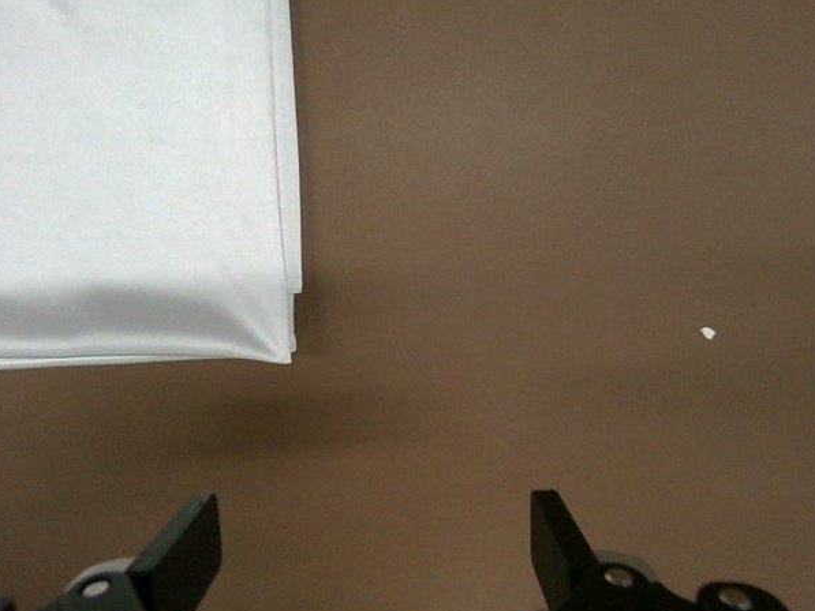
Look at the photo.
my fingertips and the cloth located at (137, 150), less than 18 centimetres apart? Answer yes or no. no
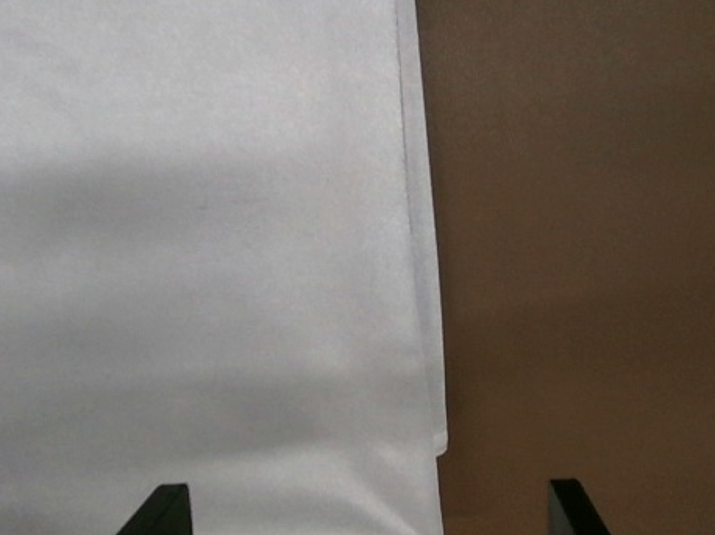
my fingertips and the cloth located at (174, 281), less than 20 centimetres apart? Answer yes or no. yes
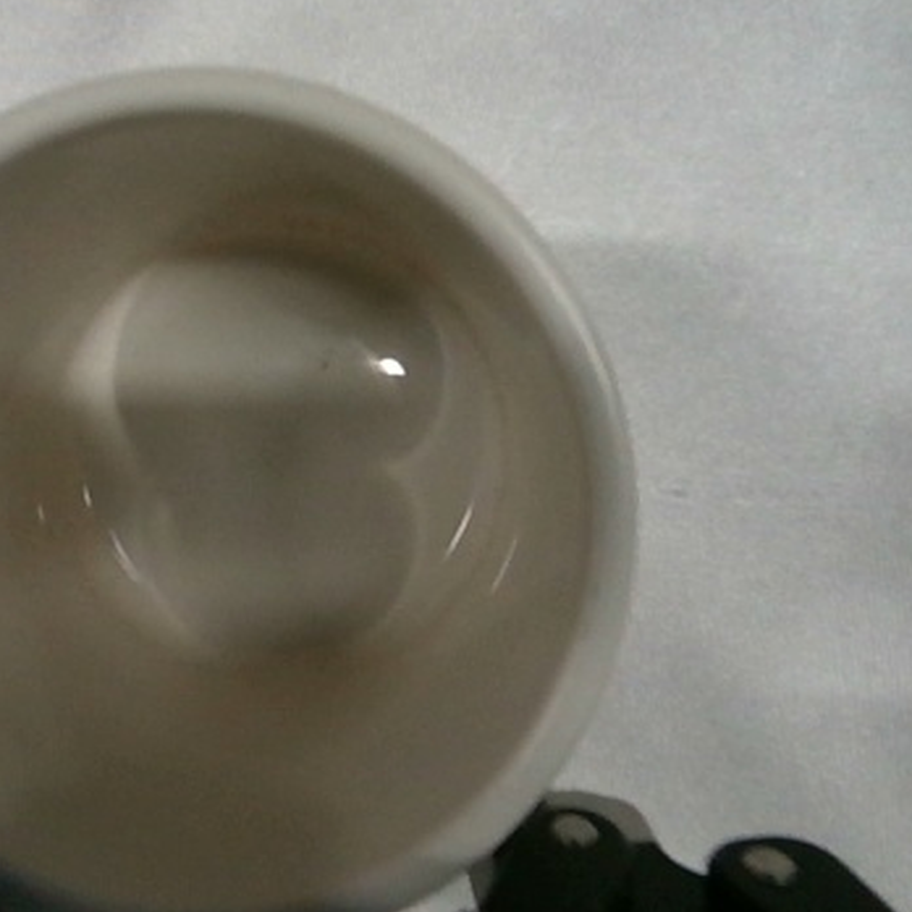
my fingertips and the cloth located at (771, 3), less than 30 centimetres apart? Answer yes or no. yes
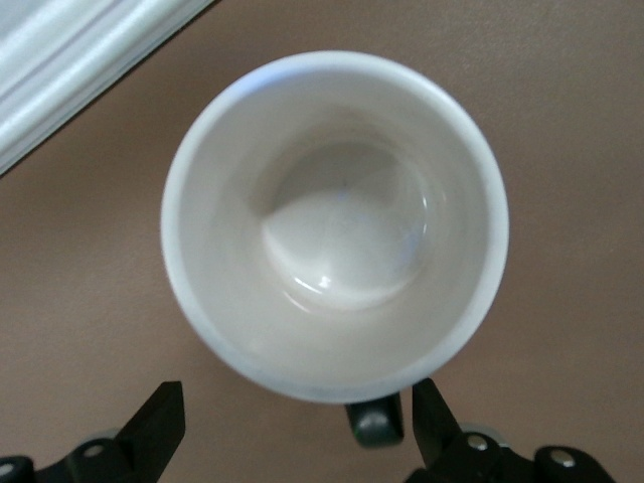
my fingertips and the cup located at (334, 210), less than 3.8 centimetres apart? Answer yes or no. no
